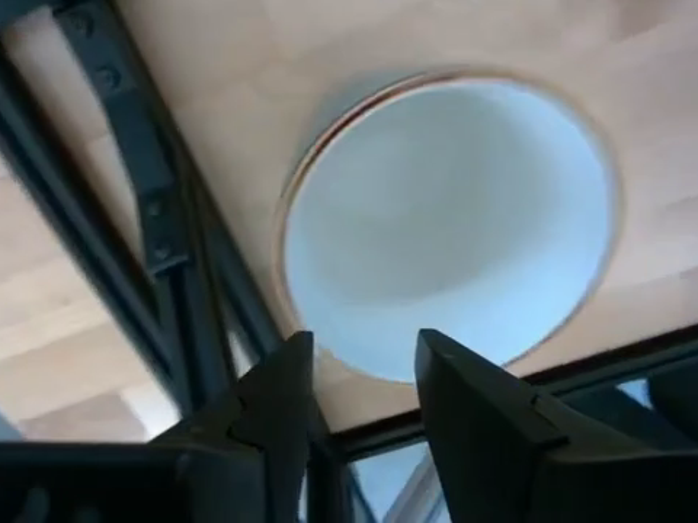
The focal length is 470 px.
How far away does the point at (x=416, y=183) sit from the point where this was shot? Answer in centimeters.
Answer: 24.2
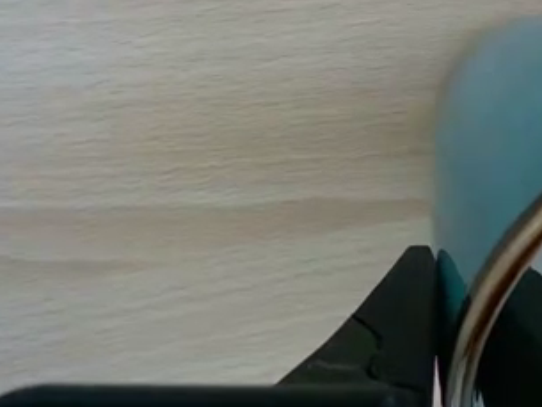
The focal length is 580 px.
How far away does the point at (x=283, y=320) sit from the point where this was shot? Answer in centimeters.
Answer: 19.4
